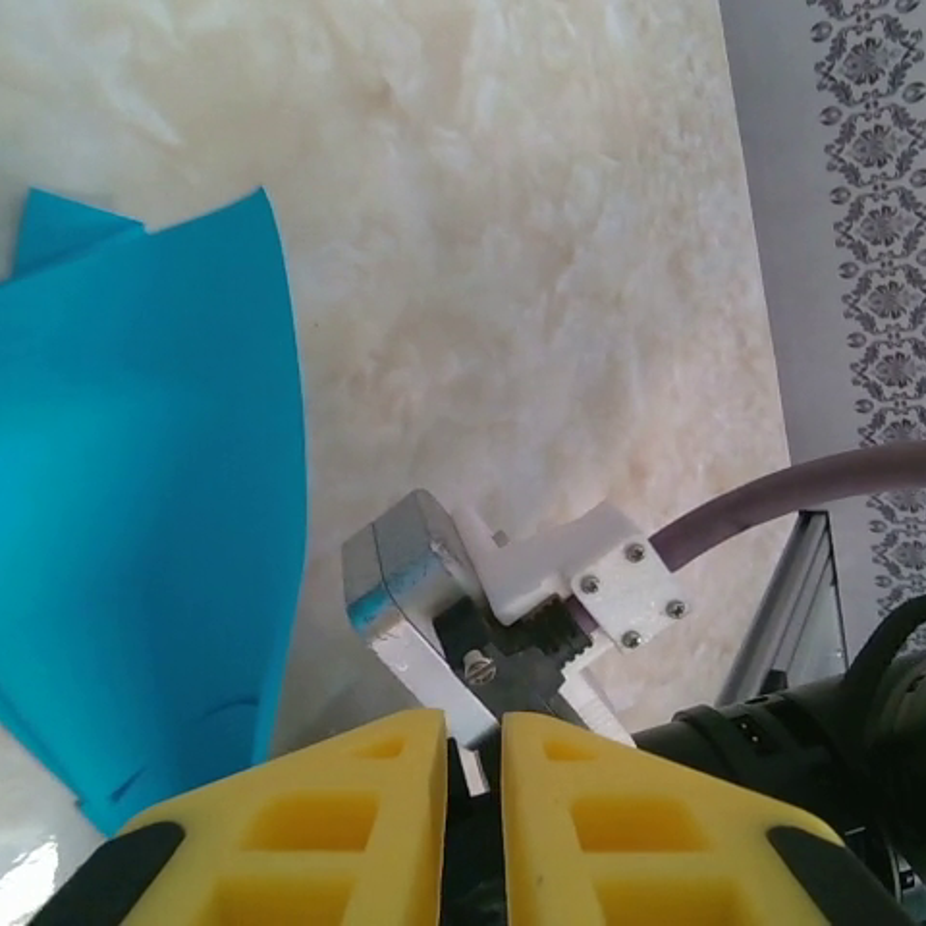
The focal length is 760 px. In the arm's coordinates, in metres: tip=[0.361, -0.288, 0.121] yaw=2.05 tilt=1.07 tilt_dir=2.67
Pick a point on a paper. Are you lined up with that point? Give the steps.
Paper: at (76, 504)
Spot straight below the gripper: (51, 659)
Gap right in the image ≈ 0.003 m
Gap up in the image ≈ 0.031 m
Image right, in the arm's axes = (cos(yaw), sin(yaw)) = (cos(2.05), sin(2.05)) = (-0.461, 0.887)
Image up, in the arm's axes = (-sin(yaw), cos(yaw)) = (-0.887, -0.461)
Move = gap right × image right + gap up × image up = 0.003 × (-0.461, 0.887) + 0.031 × (-0.887, -0.461) = (-0.029, -0.012) m
Target = tip + move = (0.361, -0.288) + (-0.029, -0.012) = (0.332, -0.300) m
Distance to move = √((-0.029)² + (-0.012)²) = 0.031 m
Lined up (within 0.02 m)? 0.031 ≥ 0.02, so no
